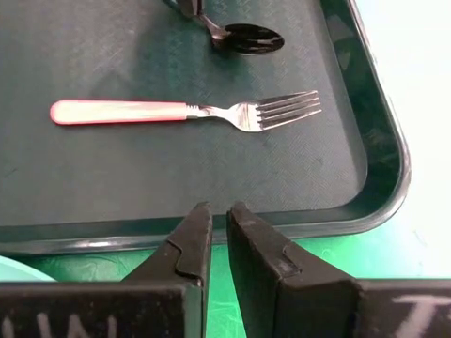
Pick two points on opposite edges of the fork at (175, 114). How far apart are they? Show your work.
True size ≈ 21.0 cm
Endpoints: (52, 119), (320, 109)
Apparent size = √((320 - 52)² + (119 - 109)²) = 268 px
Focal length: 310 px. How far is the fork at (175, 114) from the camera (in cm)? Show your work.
Depth = focal length · true size / apparent size = 310 · 21.0 / 268 = 24.3 cm
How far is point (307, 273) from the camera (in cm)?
6.5
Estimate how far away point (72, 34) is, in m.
0.253
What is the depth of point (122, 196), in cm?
20.7
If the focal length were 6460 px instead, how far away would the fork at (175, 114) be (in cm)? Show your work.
Depth = focal length · true size / apparent size = 6460 · 21.0 / 268 = 506.2 cm
